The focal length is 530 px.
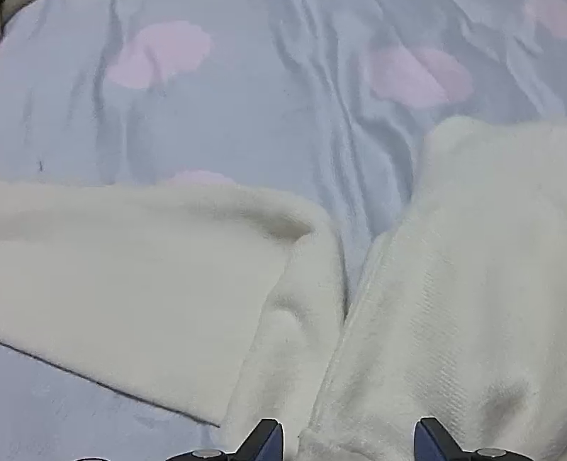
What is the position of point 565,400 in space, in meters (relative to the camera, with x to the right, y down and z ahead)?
(0.092, 0.054, 0.150)

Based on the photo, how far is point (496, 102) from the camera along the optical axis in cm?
31.2

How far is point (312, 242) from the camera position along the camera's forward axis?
236 millimetres

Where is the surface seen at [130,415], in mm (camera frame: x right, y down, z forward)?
(-68, 78, 215)

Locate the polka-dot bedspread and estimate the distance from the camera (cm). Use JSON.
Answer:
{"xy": [277, 9], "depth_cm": 37.4}

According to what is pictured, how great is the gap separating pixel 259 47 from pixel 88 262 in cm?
18.2

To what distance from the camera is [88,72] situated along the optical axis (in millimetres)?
343

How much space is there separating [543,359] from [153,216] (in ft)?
0.648

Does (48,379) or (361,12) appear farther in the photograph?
(361,12)

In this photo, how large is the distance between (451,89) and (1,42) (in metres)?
0.355

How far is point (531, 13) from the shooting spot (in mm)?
381

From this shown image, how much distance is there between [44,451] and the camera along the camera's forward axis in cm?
20.7

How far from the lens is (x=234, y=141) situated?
0.296 metres

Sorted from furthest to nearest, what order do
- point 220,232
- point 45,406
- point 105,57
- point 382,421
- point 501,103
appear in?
point 105,57, point 501,103, point 220,232, point 45,406, point 382,421

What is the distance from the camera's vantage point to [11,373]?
8.96 inches

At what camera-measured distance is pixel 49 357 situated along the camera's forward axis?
0.231m

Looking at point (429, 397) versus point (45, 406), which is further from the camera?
point (45, 406)
